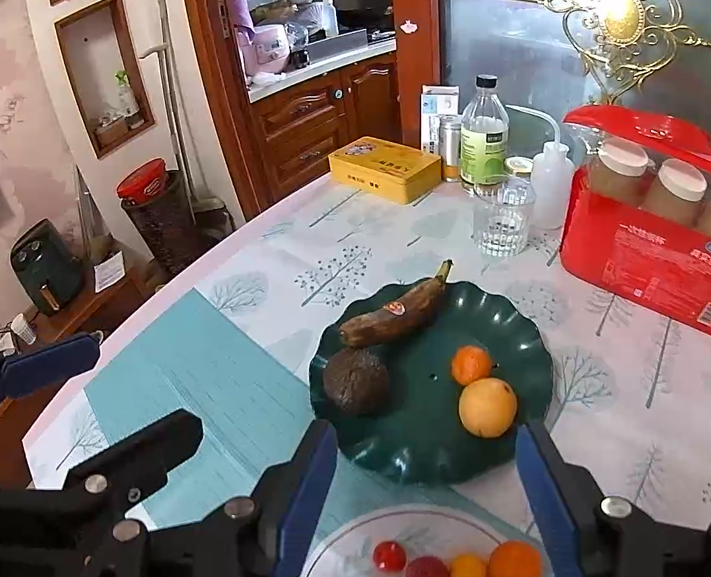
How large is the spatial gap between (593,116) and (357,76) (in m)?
1.477

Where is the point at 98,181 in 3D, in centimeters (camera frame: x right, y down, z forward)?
(-104.8, -44.3, 134.7)

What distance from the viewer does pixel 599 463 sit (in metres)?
0.296

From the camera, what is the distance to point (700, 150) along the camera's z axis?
0.901ft

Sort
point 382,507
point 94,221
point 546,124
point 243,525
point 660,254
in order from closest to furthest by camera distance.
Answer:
point 243,525 < point 382,507 < point 660,254 < point 546,124 < point 94,221

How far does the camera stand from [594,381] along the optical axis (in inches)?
14.08

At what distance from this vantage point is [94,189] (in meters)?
1.353

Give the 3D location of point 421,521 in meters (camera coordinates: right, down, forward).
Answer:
(0.050, 0.197, 0.298)

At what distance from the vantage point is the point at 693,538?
0.158ft

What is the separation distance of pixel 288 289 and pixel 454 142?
0.354 meters

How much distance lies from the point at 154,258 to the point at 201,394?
4.214ft

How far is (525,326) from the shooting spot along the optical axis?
39.5 centimetres

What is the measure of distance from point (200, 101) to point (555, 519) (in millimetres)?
1511

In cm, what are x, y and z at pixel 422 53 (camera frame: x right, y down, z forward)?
(10.0, -42.4, 62.9)

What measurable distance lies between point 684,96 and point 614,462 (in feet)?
1.653

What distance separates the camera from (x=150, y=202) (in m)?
1.274

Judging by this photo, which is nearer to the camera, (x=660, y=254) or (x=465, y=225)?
(x=660, y=254)

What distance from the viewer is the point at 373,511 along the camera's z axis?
0.312 m

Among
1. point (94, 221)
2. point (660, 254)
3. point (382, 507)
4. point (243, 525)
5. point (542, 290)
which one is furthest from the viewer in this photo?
point (94, 221)

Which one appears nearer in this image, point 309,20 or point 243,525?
point 243,525

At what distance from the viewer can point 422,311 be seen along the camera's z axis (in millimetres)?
421

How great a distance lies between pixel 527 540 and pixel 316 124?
160.3cm

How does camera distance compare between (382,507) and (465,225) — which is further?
(465,225)
